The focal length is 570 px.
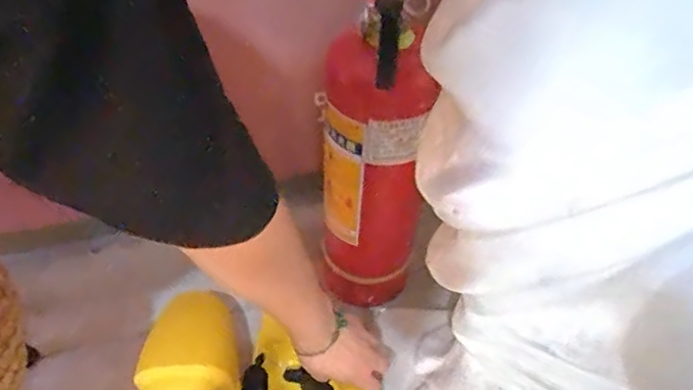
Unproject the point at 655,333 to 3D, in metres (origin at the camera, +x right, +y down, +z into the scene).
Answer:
(0.233, 0.106, 0.452)

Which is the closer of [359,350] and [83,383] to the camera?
[359,350]

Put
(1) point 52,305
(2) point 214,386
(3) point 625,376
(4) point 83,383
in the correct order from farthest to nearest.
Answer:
(1) point 52,305
(4) point 83,383
(2) point 214,386
(3) point 625,376

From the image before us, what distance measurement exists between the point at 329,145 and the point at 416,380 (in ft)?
0.980

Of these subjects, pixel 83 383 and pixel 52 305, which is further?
pixel 52 305

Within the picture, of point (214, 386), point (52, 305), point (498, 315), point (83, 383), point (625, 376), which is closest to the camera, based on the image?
point (625, 376)

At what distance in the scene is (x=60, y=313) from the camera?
2.692 ft

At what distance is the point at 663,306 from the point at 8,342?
0.550m

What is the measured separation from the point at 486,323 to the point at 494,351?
0.131ft

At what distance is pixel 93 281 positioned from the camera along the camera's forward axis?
32.79 inches

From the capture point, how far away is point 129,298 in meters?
0.835

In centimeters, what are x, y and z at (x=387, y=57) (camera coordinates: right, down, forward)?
(3.8, -13.4, 58.8)

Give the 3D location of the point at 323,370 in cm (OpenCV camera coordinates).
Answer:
(-2.4, 17.3, 55.0)

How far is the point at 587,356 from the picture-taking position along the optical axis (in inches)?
19.52

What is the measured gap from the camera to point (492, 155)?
1.190 feet

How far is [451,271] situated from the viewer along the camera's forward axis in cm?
50.9

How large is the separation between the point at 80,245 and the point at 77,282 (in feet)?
0.186

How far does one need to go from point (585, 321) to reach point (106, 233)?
0.657m

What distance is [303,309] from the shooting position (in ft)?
1.469

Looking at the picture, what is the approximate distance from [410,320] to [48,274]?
0.546 metres

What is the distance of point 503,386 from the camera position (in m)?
0.598

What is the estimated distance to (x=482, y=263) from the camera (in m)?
0.471

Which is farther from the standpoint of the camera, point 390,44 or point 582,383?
point 390,44
